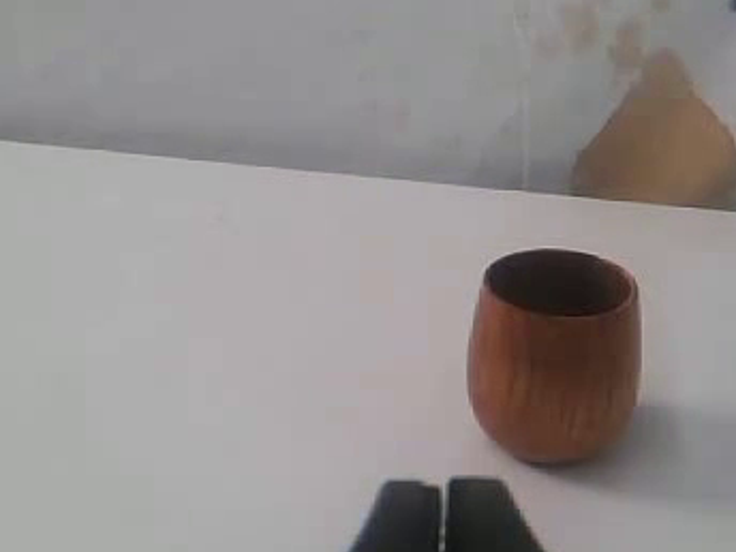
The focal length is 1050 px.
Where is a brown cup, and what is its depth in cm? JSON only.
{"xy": [553, 366], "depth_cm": 42.5}
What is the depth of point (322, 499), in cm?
43.7
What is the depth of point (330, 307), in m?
0.590
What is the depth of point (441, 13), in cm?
73.0
